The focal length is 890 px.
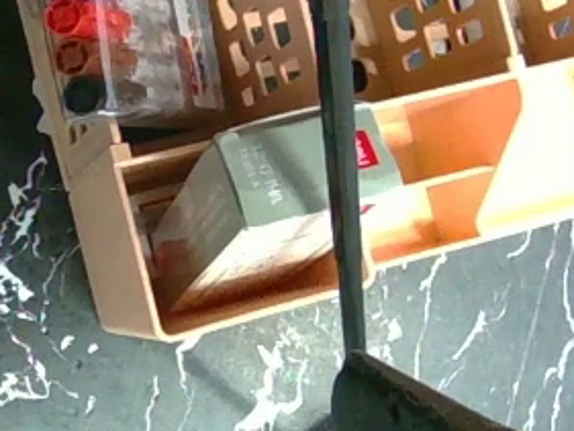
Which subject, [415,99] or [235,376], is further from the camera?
[235,376]

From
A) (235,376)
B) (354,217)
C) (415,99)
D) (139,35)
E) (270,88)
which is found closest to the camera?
(354,217)

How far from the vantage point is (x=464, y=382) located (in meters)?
0.44

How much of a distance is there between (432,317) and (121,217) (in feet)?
0.63

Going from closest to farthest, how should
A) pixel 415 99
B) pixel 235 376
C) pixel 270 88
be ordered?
pixel 415 99
pixel 270 88
pixel 235 376

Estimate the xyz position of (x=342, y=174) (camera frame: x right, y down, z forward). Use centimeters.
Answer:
(1.3, -1.1, 24.5)

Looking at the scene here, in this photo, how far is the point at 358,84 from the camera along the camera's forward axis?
17.18 inches

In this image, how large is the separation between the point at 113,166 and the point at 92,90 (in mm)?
43

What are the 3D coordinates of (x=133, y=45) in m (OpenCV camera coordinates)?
(-0.051, -0.057, 0.293)

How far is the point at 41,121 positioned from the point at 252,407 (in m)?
0.16

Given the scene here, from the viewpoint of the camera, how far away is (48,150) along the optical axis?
37.4 centimetres

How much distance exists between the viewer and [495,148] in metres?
0.38

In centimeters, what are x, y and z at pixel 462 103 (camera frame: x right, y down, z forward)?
(6.7, -4.4, 37.7)

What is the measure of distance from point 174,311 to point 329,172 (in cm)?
11.9

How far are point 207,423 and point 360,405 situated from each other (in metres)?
0.27

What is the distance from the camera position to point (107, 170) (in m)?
0.30

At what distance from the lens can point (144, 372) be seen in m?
0.38

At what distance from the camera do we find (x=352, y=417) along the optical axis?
14.0cm

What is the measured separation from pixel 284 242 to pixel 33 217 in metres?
0.13

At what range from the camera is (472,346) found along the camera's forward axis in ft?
1.47

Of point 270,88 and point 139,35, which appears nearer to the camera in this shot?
point 139,35

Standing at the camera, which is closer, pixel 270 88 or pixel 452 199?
pixel 270 88

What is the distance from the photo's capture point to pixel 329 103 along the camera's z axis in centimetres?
23.2
